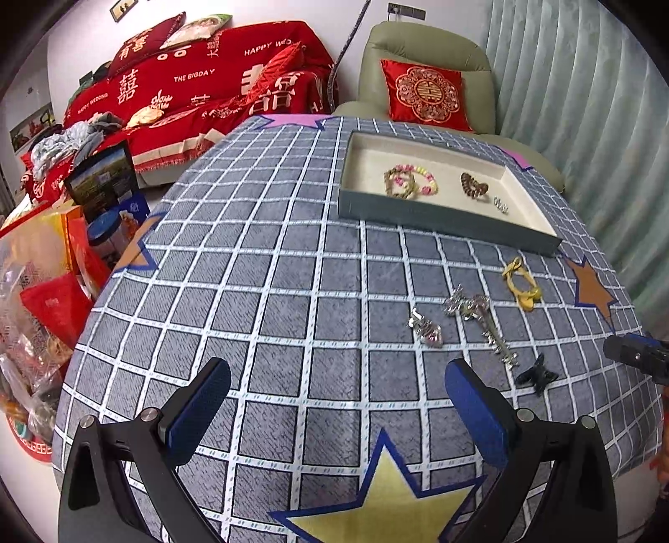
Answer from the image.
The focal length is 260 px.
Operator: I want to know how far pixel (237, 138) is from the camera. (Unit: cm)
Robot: 41.9cm
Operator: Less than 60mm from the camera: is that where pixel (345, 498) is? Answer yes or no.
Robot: no
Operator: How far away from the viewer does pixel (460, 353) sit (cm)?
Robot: 17.5cm
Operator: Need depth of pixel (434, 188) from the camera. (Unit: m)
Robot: 0.312m
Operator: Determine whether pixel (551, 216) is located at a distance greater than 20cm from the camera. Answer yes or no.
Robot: yes
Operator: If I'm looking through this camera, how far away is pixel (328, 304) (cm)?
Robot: 19.7cm
